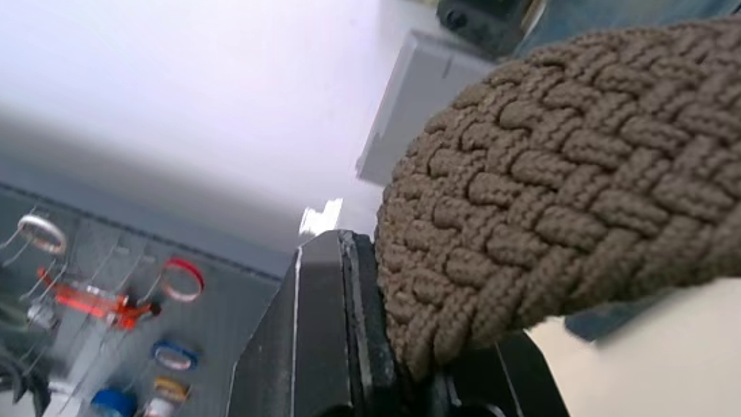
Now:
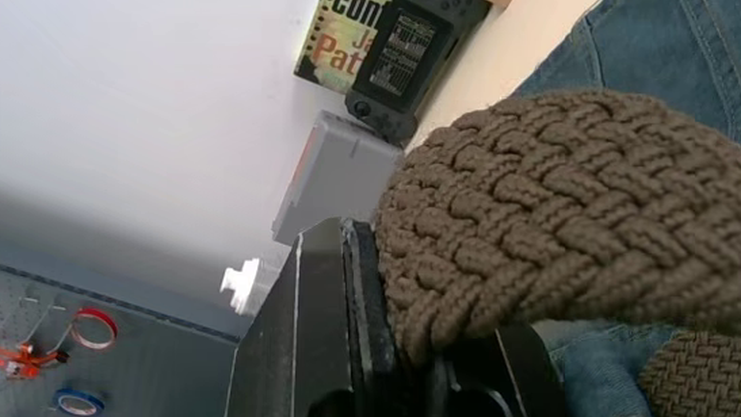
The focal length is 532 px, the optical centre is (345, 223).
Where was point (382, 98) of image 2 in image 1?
[481, 3]
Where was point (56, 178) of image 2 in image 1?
[140, 124]
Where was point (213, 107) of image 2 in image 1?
[292, 36]
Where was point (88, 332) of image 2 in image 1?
[177, 283]
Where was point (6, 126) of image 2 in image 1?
[91, 71]
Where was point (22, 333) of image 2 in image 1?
[116, 284]
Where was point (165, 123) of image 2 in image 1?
[244, 58]
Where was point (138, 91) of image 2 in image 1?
[215, 23]
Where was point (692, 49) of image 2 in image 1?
out of view
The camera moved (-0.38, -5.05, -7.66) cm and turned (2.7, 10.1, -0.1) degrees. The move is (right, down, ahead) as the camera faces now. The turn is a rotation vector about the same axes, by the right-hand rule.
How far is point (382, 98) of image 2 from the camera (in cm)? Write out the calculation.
In image 1: (481, 3)
Lens distortion: small
Without the rotation = (481, 3) rotated by (-2.7, -10.1, 0.1) degrees = (383, 38)
Shift in y = 38 - 98 = -60 px
Pixels from centre = 38 - 223 = -185 px
Depth = (focal length * move down - pixels from centre * move ahead) / shift = (532 * (-5.05) - (-185) * (-7.66)) / (-60) = (-2686.6 - 1417.1) / (-60) = -4103.7 / (-60) = 68.4 cm
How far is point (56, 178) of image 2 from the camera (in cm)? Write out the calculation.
In image 1: (140, 124)
Lens distortion: small
Without the rotation = (140, 124) rotated by (-2.7, -10.1, 0.1) degrees = (26, 142)
Shift in y = 142 - 178 = -36 px
Pixels from centre = 142 - 223 = -81 px
Depth = (focal length * move down - pixels from centre * move ahead) / shift = (532 * (-5.05) - (-81) * (-7.66)) / (-36) = (-2686.6 - 620.46) / (-36) = -3307.06 / (-36) = 91.9 cm
